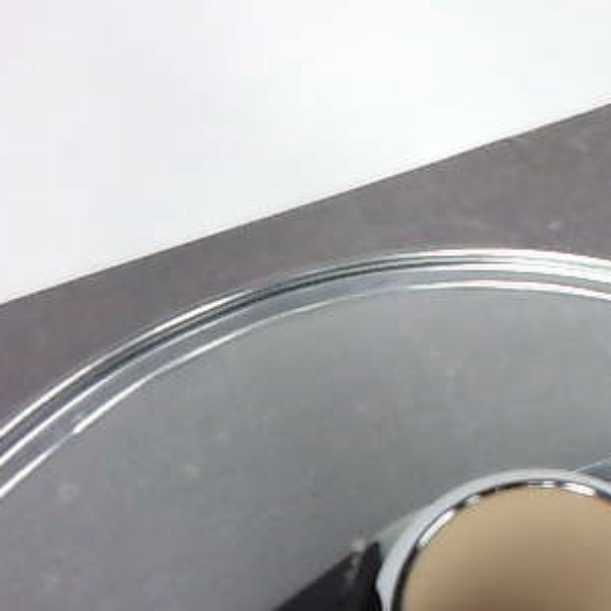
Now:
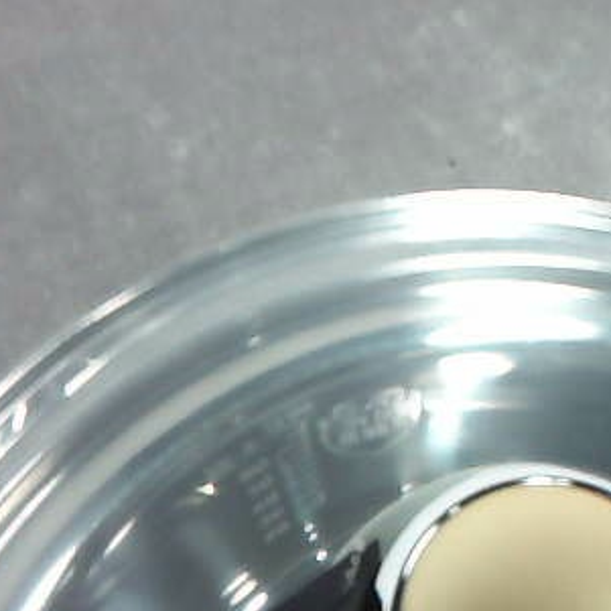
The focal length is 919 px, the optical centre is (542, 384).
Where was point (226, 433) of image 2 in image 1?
hidden
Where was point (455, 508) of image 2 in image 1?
moved
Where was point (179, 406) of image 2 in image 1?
hidden
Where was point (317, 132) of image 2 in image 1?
[535, 350]
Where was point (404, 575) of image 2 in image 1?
moved
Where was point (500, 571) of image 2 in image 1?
moved
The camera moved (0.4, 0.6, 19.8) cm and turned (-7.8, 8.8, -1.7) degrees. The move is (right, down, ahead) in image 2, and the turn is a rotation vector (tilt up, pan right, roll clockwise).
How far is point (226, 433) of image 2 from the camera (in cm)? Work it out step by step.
Match in image 1: hidden, so can't triangulate
Depth by eye ≈ 18.5 cm
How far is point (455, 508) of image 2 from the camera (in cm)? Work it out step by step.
Match in image 1: it moved, so can't triangulate
Depth by eye ≈ 12.1 cm
